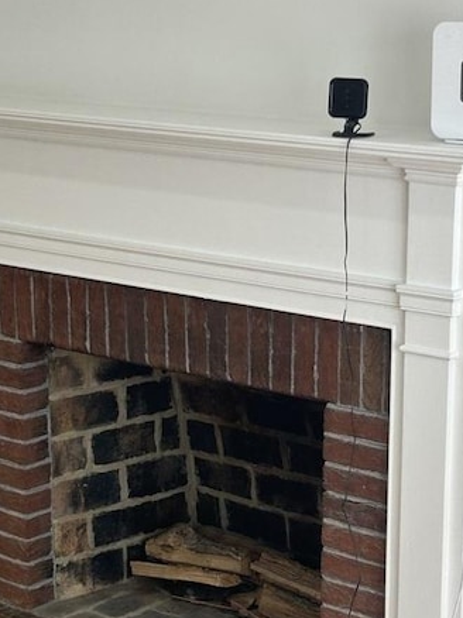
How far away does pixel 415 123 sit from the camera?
3.04 meters

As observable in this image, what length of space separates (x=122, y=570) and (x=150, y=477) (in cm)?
25

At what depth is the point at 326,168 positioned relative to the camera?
3.01 meters

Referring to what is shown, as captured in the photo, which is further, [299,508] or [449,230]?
[299,508]

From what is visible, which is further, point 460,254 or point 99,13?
point 99,13

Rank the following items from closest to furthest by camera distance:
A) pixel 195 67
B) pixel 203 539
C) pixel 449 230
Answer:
1. pixel 449 230
2. pixel 195 67
3. pixel 203 539

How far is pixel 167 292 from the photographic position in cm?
338

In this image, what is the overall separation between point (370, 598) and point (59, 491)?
1.04 metres

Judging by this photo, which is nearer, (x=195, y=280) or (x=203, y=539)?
(x=195, y=280)

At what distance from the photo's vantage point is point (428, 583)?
299 cm

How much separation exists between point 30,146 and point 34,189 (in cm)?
10

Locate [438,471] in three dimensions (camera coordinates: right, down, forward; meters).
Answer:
(0.40, 0.31, 2.95)

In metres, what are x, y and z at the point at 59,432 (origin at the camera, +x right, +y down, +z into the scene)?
(-0.43, 0.31, 3.86)

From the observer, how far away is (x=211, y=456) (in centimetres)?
403

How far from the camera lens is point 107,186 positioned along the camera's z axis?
11.2 feet

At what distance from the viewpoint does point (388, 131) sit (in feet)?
9.92

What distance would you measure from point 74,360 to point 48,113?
29.4 inches

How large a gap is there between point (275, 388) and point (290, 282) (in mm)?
243

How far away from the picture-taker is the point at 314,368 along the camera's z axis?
3.13m

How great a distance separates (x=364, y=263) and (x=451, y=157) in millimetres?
331

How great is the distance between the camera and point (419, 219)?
9.46ft

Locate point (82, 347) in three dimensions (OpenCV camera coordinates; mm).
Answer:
(-345, 90, 3604)

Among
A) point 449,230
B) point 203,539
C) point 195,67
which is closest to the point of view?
point 449,230
